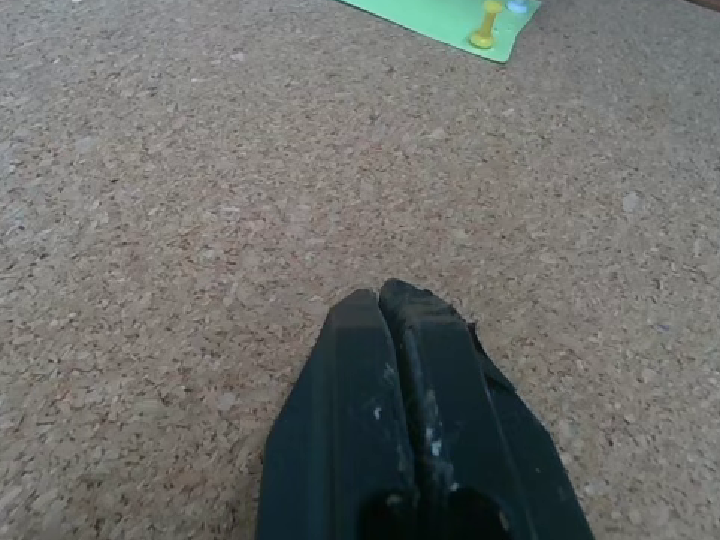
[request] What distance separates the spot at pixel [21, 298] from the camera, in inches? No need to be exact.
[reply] 4 in from the camera.
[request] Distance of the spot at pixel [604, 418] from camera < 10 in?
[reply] yes
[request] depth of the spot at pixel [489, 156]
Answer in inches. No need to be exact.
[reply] 6 in from the camera.
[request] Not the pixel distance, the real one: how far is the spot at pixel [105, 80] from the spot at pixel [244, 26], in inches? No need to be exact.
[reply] Looks like 2 in.
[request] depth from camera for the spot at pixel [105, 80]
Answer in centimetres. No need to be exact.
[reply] The depth is 15 cm.
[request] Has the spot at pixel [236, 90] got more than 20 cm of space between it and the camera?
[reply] no
